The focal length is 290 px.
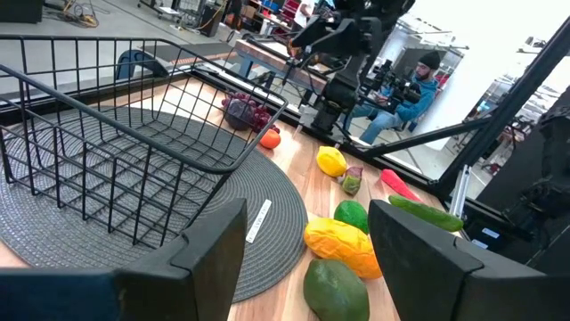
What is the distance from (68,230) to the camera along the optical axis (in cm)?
24.7

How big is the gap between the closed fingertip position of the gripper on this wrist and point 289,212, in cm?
30.7

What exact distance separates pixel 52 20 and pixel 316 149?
4060 millimetres

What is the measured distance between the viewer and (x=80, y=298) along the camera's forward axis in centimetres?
3.4

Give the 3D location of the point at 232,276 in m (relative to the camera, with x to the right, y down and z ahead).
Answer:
(-0.016, 0.034, 0.085)

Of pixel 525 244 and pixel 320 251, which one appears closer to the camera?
pixel 320 251

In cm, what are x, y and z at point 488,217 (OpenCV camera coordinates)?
(53.8, 14.4, 76.3)

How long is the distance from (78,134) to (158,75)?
11.68 inches

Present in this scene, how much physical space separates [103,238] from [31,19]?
399.8 centimetres

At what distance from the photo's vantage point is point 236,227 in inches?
3.47

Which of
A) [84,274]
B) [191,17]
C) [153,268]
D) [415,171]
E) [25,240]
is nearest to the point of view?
[84,274]

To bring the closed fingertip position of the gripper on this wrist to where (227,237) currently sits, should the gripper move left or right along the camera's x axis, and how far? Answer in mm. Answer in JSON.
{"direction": "left", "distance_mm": 26}

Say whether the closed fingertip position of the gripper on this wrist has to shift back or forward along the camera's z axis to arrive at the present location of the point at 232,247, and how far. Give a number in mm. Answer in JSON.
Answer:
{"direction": "back", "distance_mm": 25}

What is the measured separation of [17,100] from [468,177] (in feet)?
2.841

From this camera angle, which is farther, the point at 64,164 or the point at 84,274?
the point at 64,164

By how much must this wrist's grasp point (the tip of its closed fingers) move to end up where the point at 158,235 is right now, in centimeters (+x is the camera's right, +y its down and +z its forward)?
(-13.6, 5.2, 17.2)

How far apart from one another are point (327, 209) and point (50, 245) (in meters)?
0.351

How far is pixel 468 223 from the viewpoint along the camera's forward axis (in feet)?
2.574

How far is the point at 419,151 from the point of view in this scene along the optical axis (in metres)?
4.029

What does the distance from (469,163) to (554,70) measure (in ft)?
0.831

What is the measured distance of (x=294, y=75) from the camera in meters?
1.752

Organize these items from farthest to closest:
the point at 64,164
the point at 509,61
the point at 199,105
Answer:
the point at 509,61
the point at 199,105
the point at 64,164

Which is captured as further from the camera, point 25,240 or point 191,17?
point 191,17

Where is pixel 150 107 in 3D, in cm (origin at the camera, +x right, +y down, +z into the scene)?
(-23.8, -9.8, 50.2)

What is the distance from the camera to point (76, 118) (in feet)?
1.250

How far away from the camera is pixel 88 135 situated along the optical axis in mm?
361

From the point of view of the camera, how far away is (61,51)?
7.888ft
